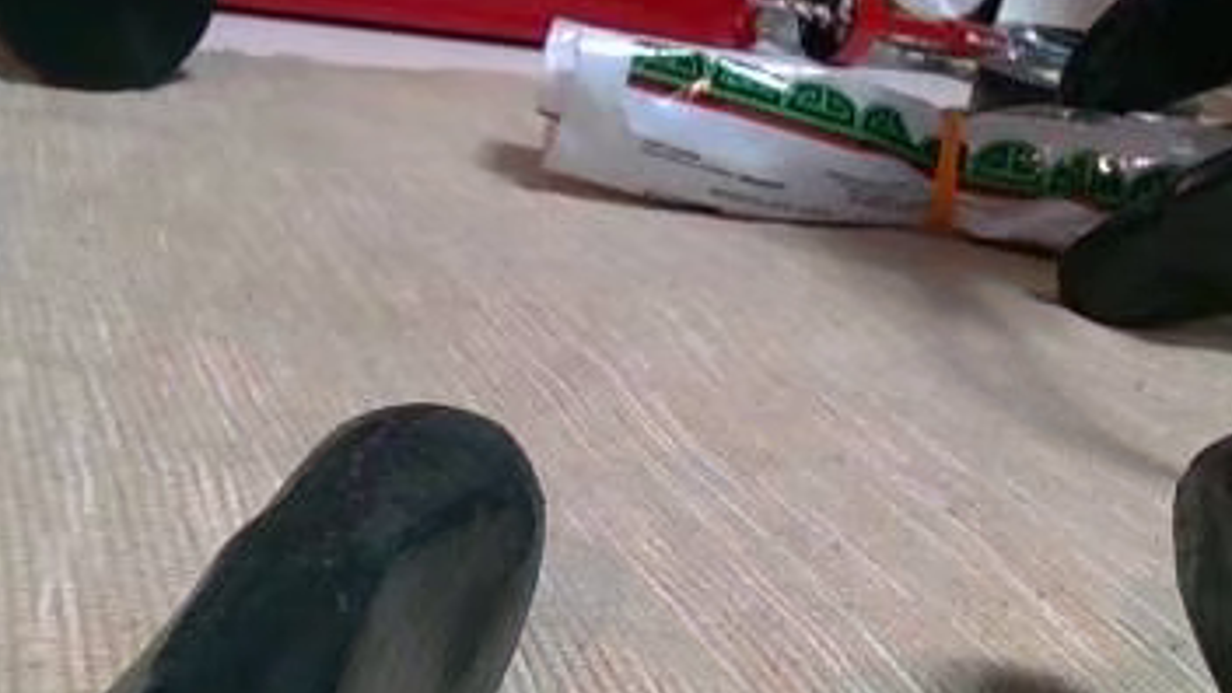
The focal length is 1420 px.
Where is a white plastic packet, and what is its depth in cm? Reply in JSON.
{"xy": [754, 134], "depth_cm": 25.6}
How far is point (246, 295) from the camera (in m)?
0.183
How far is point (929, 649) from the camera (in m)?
0.123
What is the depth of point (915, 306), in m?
0.229
